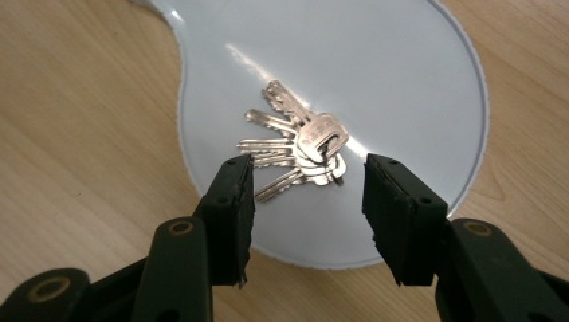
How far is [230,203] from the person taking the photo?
0.072m

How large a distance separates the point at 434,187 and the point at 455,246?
0.105 m

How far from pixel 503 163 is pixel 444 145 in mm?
41

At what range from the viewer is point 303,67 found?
0.547 ft

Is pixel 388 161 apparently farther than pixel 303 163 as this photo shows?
No

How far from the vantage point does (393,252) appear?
3.16 inches

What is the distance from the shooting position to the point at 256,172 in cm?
16.4

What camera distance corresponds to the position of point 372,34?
165 millimetres

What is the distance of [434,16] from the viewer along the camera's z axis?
0.532 ft

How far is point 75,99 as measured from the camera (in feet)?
0.587

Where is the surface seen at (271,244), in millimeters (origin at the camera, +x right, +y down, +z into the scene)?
(-7, 46, 160)

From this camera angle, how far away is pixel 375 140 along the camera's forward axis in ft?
0.534

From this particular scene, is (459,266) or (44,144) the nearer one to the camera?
(459,266)

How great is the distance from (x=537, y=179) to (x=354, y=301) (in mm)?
127

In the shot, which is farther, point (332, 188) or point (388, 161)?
point (332, 188)

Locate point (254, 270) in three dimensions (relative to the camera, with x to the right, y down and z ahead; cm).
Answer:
(-1.8, 6.5, 17.2)

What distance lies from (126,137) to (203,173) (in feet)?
0.187

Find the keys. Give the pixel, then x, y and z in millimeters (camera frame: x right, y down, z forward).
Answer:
[301, 144], at (10, -9, 163)
